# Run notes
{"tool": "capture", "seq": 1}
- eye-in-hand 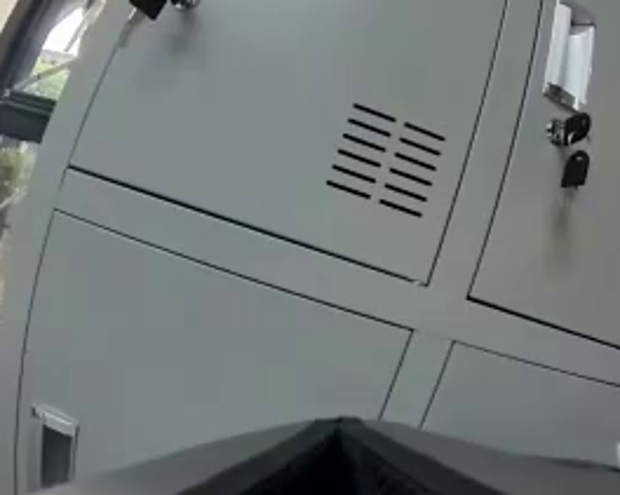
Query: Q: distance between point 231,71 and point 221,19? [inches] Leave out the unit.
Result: 1.6
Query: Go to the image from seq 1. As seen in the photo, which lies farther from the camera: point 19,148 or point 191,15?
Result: point 19,148
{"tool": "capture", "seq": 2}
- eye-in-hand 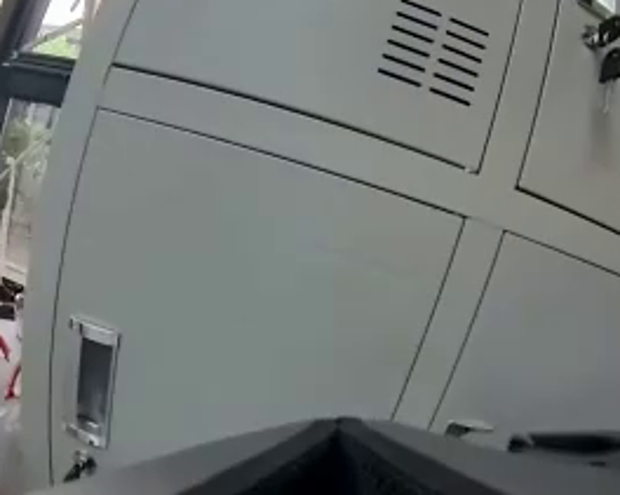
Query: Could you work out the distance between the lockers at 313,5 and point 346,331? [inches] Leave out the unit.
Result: 8.5
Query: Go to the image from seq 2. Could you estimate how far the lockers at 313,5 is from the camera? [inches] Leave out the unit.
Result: 8.1
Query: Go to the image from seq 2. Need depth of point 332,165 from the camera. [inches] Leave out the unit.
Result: 8.5
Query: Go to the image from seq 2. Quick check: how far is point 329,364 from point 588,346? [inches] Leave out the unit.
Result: 8.2
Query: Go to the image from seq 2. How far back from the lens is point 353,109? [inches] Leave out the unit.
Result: 8.4
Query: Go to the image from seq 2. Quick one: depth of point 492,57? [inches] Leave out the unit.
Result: 8.2
